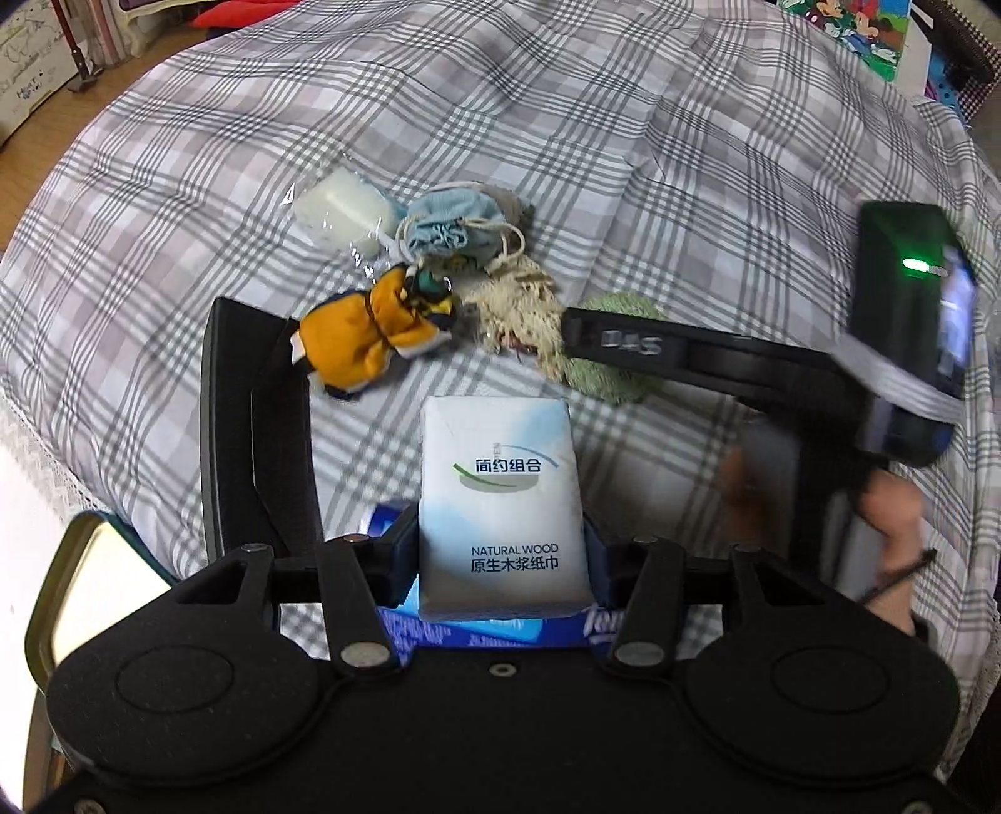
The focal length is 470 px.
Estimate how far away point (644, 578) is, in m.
0.084
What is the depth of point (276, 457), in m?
0.230
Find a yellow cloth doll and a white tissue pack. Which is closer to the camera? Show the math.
Yellow cloth doll: pixel (345, 340), depth ≈ 23.4 cm
White tissue pack: pixel (502, 515), depth ≈ 13.1 cm
Comparison: 13.1 < 23.4
Closer: white tissue pack
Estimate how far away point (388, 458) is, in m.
0.258
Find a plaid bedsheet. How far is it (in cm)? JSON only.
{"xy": [696, 154], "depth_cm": 37.7}
